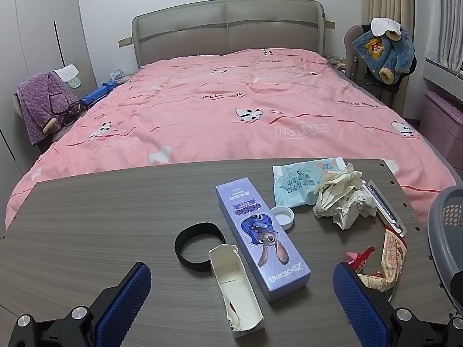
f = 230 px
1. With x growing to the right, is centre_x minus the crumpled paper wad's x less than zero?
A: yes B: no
A
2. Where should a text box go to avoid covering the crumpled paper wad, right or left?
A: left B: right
A
